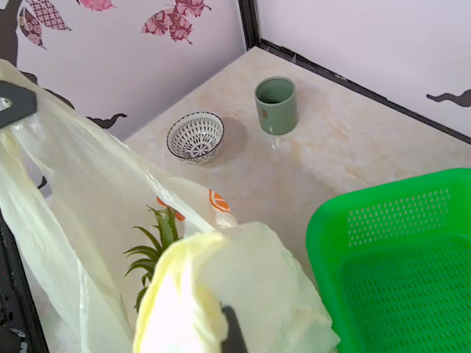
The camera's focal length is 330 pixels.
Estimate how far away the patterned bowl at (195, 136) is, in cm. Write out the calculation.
Actual span ≈ 10.4 cm
Edges: (170, 130), (220, 143)
Span in pixels = sqrt((220 - 170)^2 + (143 - 130)^2) = 52 px
Depth = focal length * actual span / span in pixels = 330 * 10.4 / 52 = 66.0 cm
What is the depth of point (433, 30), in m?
0.552
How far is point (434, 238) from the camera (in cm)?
47.1
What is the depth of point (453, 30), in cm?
52.5
